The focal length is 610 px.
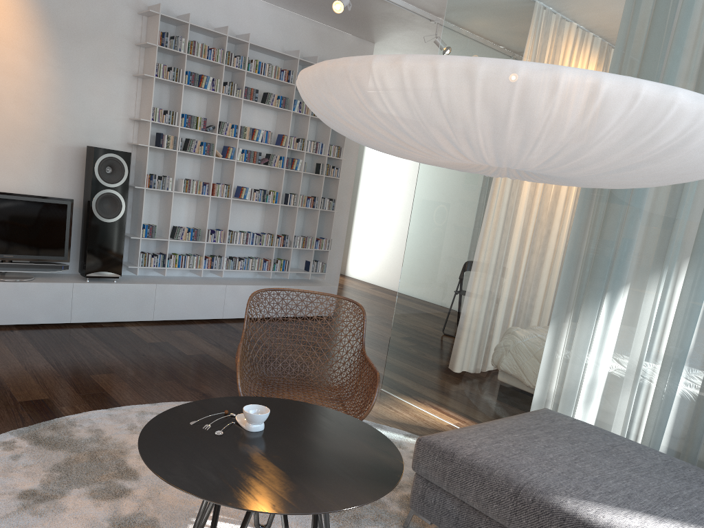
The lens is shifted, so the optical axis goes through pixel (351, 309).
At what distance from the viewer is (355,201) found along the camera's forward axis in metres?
9.28

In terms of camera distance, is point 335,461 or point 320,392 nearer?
point 335,461

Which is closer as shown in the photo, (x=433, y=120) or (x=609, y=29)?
(x=433, y=120)

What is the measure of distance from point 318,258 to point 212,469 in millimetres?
4674

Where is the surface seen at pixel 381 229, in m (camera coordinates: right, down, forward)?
(0.44, -1.16, 8.85)

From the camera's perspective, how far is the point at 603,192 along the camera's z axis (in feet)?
9.87

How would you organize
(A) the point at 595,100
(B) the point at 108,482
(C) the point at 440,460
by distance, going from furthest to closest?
(B) the point at 108,482 → (C) the point at 440,460 → (A) the point at 595,100

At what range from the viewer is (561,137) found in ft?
4.85

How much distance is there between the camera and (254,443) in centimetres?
196

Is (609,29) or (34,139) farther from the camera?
(34,139)

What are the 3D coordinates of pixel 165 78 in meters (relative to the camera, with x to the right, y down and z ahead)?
(-1.45, -1.79, 4.72)

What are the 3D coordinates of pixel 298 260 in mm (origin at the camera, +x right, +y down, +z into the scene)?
(-554, -501, 6240)

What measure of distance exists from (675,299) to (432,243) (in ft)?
4.89

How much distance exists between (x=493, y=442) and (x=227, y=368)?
224 centimetres

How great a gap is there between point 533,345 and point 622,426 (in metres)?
0.61

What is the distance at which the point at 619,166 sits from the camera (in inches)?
63.8

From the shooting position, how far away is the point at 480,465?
2214 mm

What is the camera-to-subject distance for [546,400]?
3.26m

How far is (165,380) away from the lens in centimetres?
374

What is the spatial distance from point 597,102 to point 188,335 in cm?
394

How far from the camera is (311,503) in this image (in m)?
1.64

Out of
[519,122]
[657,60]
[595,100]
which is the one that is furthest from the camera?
[657,60]

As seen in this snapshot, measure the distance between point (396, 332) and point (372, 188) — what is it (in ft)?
17.3
